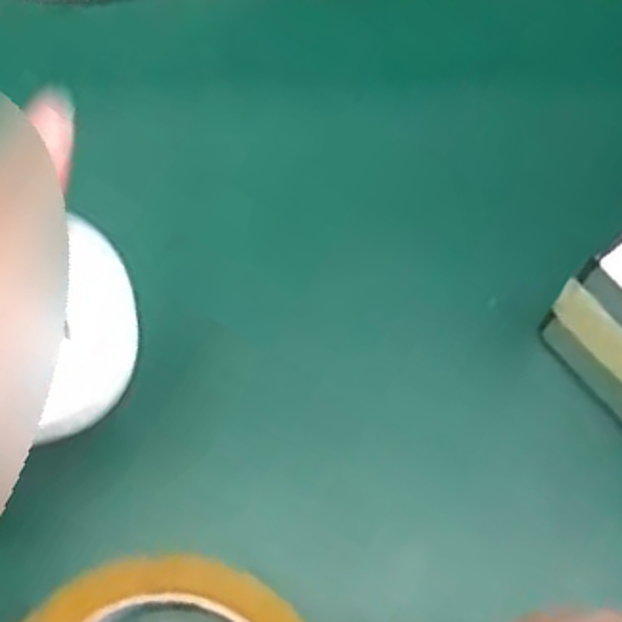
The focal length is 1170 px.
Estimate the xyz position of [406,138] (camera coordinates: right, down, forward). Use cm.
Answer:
(3.6, -6.6, 45.7)

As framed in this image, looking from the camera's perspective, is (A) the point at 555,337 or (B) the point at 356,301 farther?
(B) the point at 356,301

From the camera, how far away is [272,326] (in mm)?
467

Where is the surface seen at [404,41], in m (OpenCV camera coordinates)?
(0.035, -0.103, 0.456)

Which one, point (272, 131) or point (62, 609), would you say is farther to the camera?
point (272, 131)

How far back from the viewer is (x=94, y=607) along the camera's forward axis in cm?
34.4

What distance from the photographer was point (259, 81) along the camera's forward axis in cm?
45.6

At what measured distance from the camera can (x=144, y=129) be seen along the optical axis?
0.45 metres

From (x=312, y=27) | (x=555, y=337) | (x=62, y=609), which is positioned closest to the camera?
(x=62, y=609)

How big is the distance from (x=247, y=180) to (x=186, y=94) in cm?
4.1

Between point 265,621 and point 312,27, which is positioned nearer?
point 265,621

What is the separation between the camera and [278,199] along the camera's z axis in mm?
464

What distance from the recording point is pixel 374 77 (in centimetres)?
45.7

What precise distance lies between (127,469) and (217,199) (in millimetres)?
114

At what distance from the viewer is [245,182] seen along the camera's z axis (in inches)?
18.21

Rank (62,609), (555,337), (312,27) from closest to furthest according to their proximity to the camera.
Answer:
(62,609), (555,337), (312,27)

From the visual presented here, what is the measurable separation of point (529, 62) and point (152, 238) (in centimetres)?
15.8

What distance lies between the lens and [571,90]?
0.45 metres

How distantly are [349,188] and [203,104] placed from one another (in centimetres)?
6.5

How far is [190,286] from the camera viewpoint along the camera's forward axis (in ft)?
1.53

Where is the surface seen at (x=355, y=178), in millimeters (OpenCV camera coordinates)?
(17, -51, 461)

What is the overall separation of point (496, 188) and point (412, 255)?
0.04 m

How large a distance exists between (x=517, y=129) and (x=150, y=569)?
21.7 centimetres
